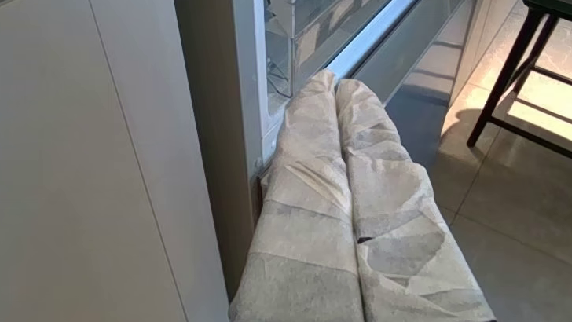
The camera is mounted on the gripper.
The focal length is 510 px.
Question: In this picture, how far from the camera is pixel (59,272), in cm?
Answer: about 37.1 cm

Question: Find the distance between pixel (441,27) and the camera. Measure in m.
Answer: about 0.726 m

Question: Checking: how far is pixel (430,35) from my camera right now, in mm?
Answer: about 711 mm

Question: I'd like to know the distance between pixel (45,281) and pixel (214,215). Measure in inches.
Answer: about 9.6 in

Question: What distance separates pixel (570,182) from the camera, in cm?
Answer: about 150.9 cm

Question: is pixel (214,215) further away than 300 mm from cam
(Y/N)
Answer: Y

